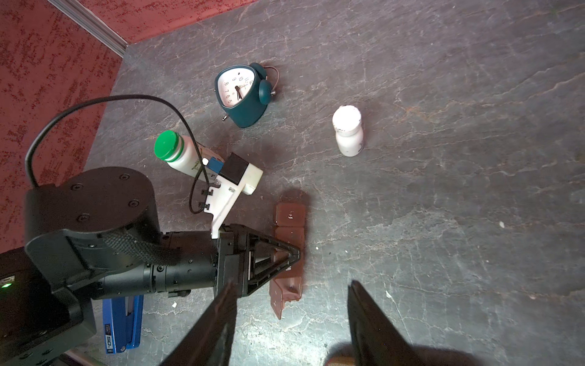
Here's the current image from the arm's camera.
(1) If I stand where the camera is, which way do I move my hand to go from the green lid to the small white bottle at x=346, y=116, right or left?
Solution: right
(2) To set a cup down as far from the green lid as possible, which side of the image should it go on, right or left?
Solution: right
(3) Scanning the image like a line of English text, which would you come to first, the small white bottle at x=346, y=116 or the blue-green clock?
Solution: the blue-green clock
